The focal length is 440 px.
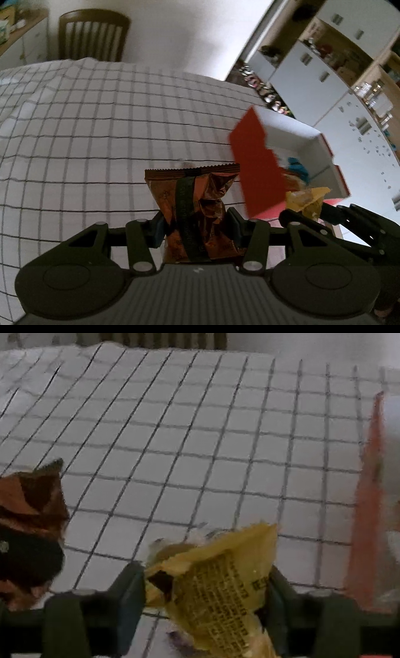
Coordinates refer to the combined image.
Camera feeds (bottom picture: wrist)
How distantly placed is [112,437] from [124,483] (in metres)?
0.080

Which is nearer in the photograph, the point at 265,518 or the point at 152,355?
the point at 265,518

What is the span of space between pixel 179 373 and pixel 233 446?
178mm

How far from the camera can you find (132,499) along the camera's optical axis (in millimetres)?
421

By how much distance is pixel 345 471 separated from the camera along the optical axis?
16.73 inches

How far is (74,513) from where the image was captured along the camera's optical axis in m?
0.412

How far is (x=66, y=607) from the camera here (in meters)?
0.090

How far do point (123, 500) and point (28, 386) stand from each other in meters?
0.293

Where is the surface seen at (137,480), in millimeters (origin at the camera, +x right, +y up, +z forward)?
(-63, 15, 439)

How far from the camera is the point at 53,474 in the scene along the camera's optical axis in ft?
0.617

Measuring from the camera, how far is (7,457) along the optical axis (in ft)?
1.590

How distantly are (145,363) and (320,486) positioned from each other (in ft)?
1.099

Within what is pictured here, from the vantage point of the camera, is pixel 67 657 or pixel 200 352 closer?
pixel 67 657

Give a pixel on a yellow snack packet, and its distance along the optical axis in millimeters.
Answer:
[221, 601], 133 millimeters

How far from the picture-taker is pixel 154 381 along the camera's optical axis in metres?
0.577

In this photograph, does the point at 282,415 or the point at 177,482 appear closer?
the point at 177,482

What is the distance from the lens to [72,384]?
0.589 meters

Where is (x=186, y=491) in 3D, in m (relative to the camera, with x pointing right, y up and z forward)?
(-0.013, 0.004, 0.422)

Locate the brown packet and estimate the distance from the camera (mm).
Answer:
[23, 507], 188 mm
